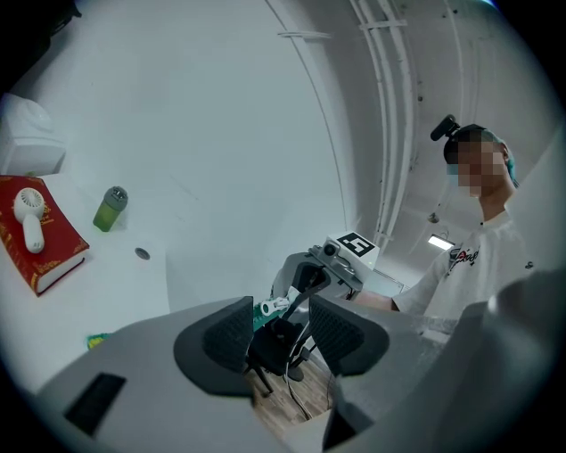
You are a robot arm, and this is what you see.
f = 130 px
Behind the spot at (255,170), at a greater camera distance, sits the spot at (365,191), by 56.8 inches.
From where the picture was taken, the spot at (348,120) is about 45.7 inches away.
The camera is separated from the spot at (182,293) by 25.6 inches.
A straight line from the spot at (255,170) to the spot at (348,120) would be 50.6 inches long.
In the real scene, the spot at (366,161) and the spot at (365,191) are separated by 21.5 inches, point to point.
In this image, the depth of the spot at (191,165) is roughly 19.8 inches.
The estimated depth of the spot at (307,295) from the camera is 5.3 inches.
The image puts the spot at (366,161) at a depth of 71.6 inches.
